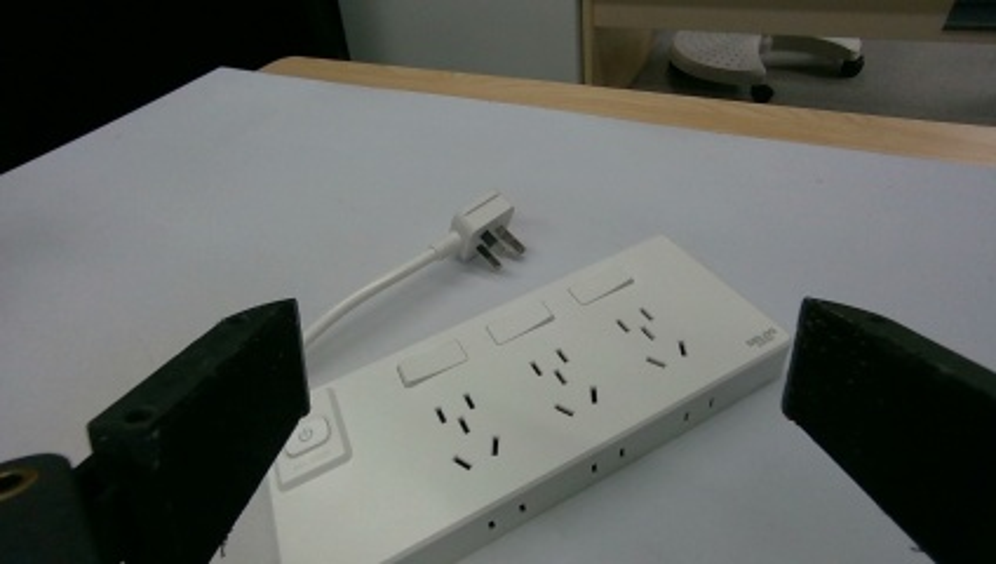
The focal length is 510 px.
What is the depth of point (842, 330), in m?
0.08
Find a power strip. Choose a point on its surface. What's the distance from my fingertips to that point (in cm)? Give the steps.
Where the fingertips would meet: at (537, 311), depth ≈ 11.2 cm
Power strip: at (553, 388), depth ≈ 20.6 cm
Ahead = object depth - fingertip depth = 20.6 - 11.2 = 9.4 cm
Right of the fingertips ≈ 1.4 cm
Down from the fingertips ≈ 3.7 cm
Distance = √(ahead² + right² + down²) = √(9.4² + 1.4² + 3.7²) = 10.2 cm
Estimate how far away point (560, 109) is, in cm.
47.2
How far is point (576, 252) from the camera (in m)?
0.30
